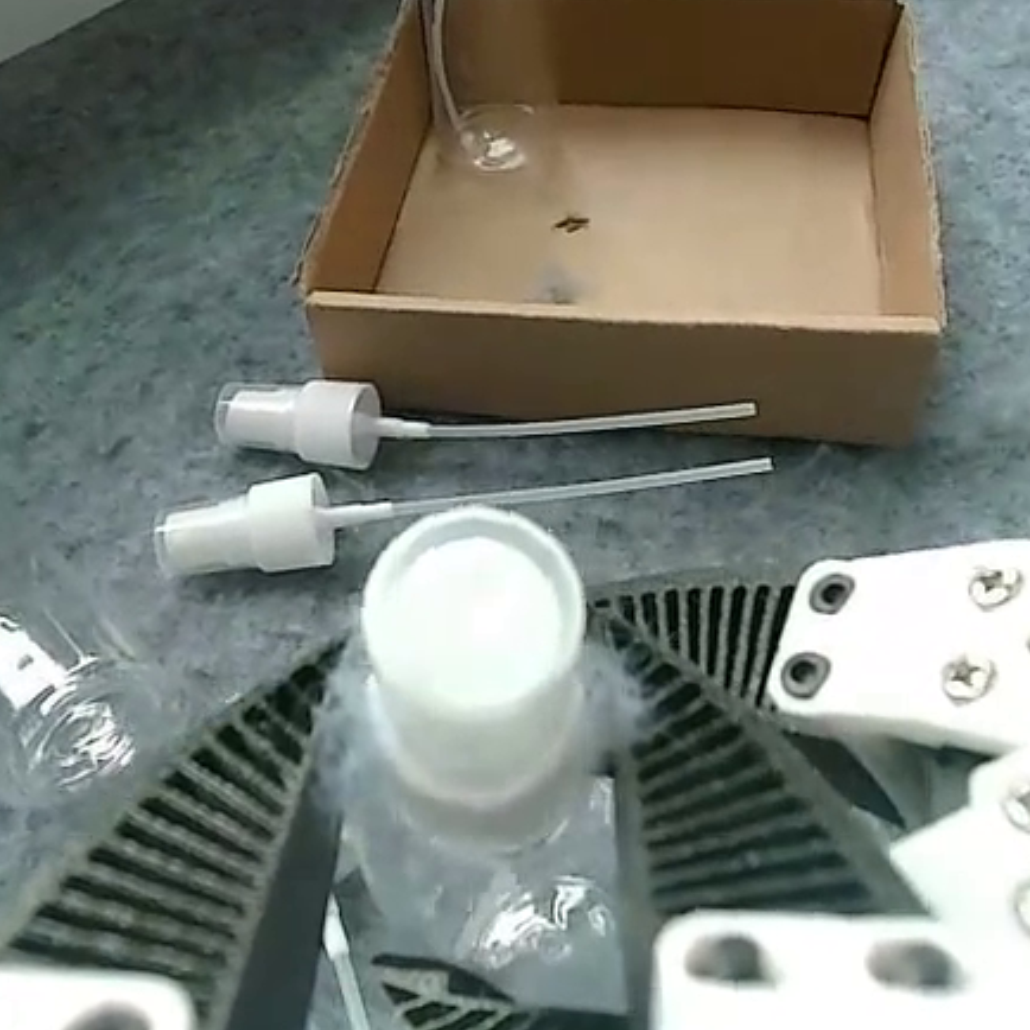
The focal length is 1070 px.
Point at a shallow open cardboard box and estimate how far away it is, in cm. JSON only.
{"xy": [627, 364], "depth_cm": 25.7}
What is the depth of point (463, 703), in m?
0.092
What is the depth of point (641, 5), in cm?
32.9
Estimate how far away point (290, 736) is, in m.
0.110
